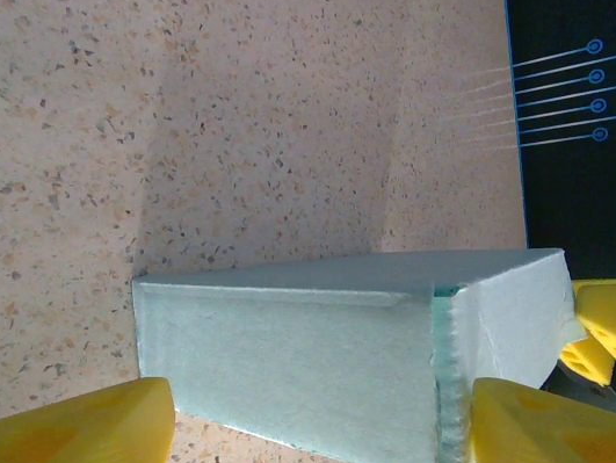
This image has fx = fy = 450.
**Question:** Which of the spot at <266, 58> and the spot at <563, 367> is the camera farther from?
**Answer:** The spot at <563, 367>

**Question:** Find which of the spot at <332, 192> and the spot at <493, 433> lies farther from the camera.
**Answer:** The spot at <332, 192>

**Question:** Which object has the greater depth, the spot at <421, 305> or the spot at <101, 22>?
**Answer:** The spot at <101, 22>

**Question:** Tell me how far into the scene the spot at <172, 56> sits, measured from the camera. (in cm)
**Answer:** 16.2 centimeters

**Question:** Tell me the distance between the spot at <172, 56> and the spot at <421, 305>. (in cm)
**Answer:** 12.7 centimeters

